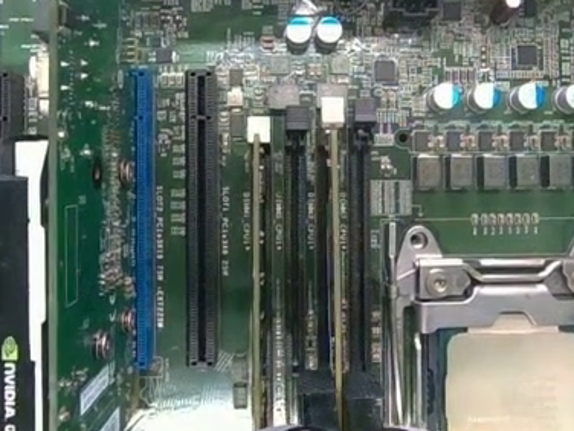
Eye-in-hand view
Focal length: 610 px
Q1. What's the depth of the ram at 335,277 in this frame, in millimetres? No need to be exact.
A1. 176

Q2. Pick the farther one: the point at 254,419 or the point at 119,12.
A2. point at 254,419

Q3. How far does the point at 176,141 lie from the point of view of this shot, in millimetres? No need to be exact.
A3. 190

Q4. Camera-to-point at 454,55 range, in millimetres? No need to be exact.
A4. 189

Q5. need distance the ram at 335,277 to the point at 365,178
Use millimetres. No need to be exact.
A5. 34

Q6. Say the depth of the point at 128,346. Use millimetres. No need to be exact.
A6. 176

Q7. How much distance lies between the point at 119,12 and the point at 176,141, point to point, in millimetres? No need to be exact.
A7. 45

